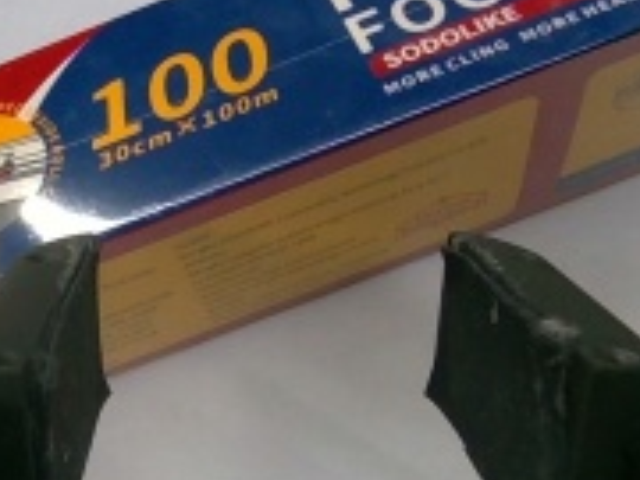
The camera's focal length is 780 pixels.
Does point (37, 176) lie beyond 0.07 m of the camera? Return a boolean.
true
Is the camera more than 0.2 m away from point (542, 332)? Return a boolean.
false
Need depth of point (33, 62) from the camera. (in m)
0.149 m
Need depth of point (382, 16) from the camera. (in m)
0.144 m
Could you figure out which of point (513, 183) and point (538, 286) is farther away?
point (513, 183)
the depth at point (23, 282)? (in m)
0.084 m
